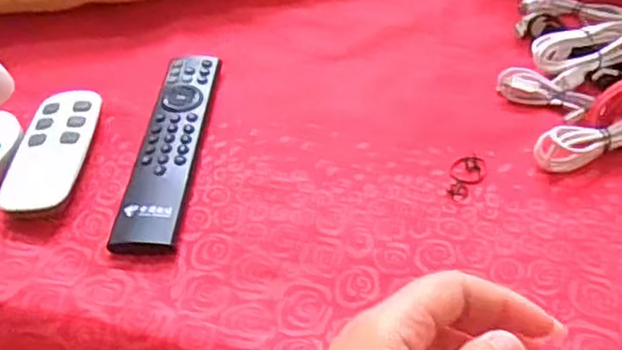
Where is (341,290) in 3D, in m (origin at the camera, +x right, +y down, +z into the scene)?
(0.017, 0.066, 0.374)

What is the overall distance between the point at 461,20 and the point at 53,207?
0.353 meters

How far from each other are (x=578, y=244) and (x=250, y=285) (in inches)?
7.52

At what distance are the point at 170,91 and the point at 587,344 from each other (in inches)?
12.99

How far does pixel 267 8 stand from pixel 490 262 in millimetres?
338

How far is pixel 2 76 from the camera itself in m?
0.527

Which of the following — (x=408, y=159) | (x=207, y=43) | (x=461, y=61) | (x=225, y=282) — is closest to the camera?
(x=225, y=282)

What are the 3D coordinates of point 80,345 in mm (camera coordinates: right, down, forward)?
(-131, 97, 374)

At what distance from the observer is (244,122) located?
47.8cm

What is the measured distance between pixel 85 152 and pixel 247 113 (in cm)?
11.8

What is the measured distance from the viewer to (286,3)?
607mm

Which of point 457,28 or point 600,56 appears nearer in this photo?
point 600,56

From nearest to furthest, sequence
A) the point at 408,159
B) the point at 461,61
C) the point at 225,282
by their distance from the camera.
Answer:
the point at 225,282
the point at 408,159
the point at 461,61

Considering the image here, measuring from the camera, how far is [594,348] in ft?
1.100

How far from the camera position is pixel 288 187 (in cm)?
43.2

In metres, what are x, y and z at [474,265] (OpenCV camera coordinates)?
(0.094, 0.052, 0.377)

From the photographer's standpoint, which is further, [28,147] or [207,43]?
[207,43]

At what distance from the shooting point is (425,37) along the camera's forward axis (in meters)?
0.538

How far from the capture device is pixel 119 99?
0.512m

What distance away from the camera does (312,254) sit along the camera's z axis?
39.2cm

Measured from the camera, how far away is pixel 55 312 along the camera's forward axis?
1.233 ft

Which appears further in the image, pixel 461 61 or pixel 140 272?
pixel 461 61

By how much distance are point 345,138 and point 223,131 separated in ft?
0.287
